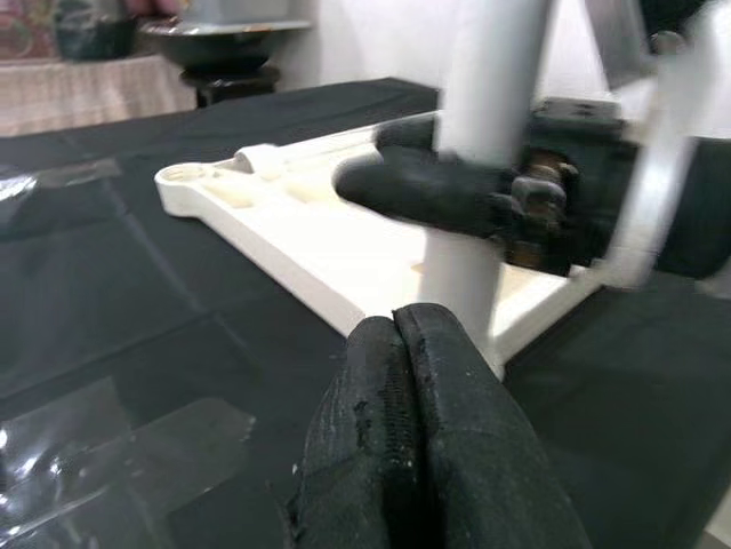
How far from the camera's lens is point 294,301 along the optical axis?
0.347 metres

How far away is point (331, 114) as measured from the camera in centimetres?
78.4

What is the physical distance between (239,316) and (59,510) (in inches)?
5.91

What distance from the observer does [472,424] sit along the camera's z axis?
62 mm

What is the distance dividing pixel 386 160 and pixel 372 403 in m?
0.119

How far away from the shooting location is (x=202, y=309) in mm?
335

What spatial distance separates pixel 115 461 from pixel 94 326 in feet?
0.389

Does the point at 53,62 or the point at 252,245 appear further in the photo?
the point at 53,62

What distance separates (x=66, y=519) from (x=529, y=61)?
266mm

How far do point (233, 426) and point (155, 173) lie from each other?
0.390 meters

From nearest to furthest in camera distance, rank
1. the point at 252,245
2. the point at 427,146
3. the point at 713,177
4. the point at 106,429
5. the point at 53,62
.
the point at 713,177, the point at 427,146, the point at 106,429, the point at 252,245, the point at 53,62

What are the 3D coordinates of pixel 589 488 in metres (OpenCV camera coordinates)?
(0.109, 0.106, 0.234)

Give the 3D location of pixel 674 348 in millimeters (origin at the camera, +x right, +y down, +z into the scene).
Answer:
(212, 50, 327)

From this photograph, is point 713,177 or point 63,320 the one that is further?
point 63,320

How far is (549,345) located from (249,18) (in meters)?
1.025

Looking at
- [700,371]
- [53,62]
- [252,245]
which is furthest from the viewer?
[53,62]

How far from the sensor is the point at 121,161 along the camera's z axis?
1.849 ft

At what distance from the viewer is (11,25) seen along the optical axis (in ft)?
3.595

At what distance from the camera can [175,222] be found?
17.33 inches

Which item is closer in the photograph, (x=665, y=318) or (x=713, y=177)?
(x=713, y=177)

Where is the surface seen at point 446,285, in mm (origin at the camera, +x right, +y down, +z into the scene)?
(30, 3, 191)

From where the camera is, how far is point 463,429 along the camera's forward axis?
2.41 inches

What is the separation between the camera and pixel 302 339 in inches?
12.34
